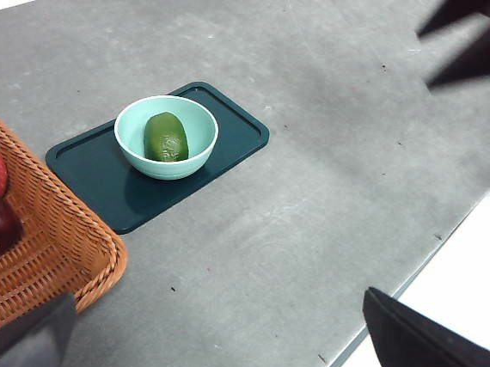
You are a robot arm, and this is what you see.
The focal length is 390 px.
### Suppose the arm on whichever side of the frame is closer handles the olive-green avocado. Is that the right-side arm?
No

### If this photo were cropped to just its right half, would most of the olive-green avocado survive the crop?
No

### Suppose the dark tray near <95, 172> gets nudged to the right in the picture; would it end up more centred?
Yes

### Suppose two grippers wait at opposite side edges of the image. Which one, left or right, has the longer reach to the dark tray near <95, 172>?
Right

